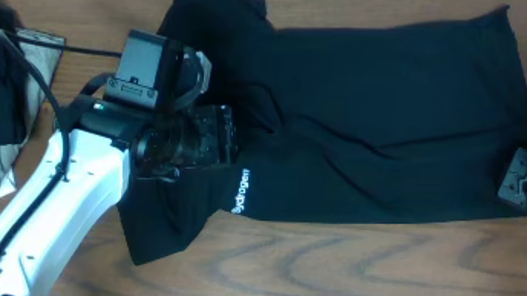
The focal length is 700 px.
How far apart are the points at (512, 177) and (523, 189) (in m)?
0.02
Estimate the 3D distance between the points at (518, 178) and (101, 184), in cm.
52.1
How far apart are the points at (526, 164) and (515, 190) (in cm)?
3.3
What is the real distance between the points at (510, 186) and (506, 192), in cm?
0.9
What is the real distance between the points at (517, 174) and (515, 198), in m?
0.03
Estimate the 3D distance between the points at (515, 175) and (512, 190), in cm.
1.9
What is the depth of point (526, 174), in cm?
83.2
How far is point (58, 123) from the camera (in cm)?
57.6
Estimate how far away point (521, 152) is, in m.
0.83
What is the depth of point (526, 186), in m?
0.83
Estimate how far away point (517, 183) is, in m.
0.83
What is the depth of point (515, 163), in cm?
83.4
